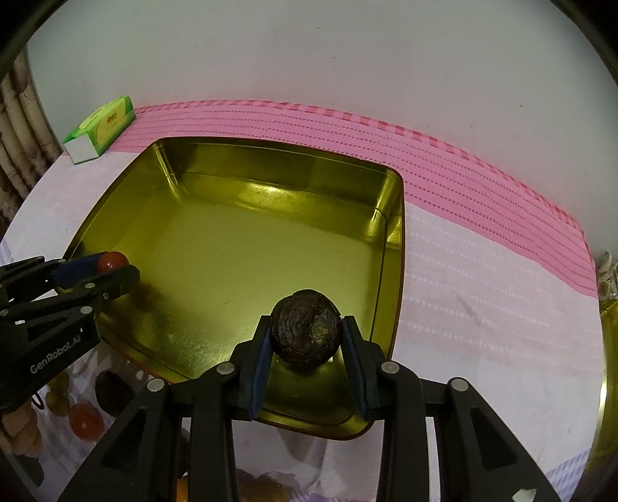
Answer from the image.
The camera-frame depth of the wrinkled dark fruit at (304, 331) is 10.0 cm.
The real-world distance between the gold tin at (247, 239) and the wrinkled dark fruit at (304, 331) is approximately 10.8 cm.
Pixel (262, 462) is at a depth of 10.6 cm.
